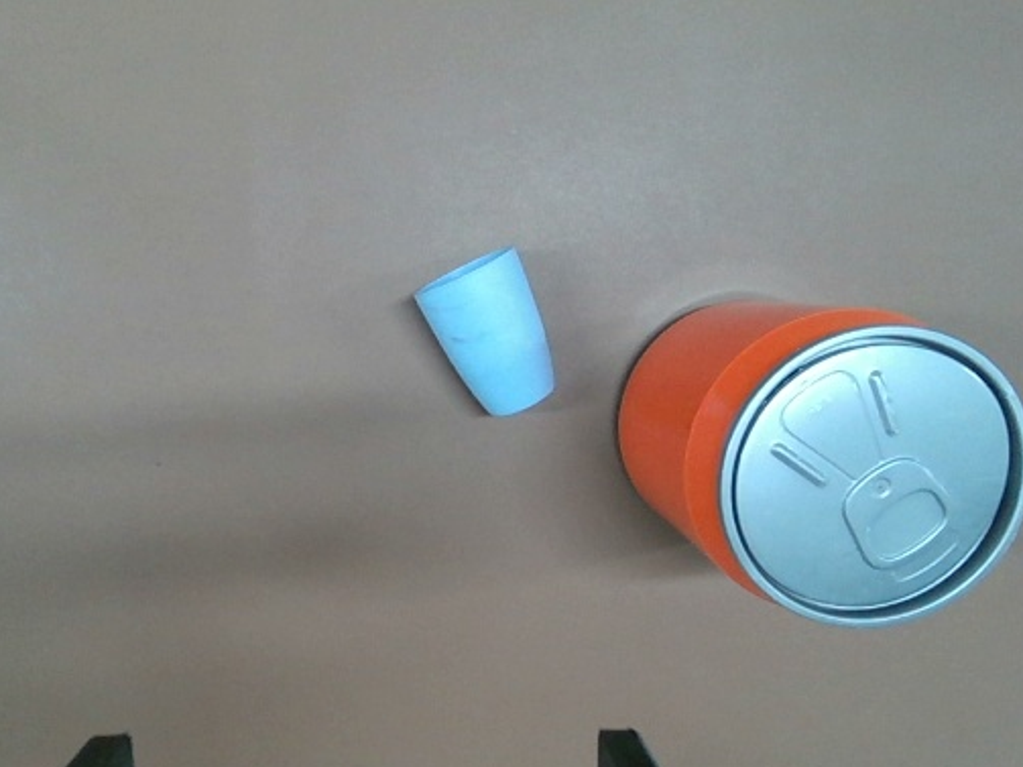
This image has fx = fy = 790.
Could you tell me the width of the can? Answer in meters. Round it. 0.16 m
Before I go further, how long is the can? Answer in meters. Round it. 0.25 m
